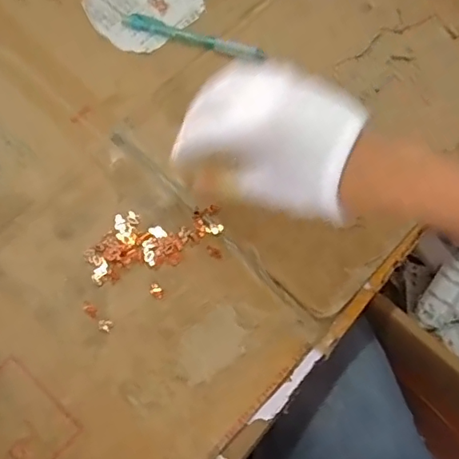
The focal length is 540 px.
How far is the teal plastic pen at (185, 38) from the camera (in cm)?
47.9
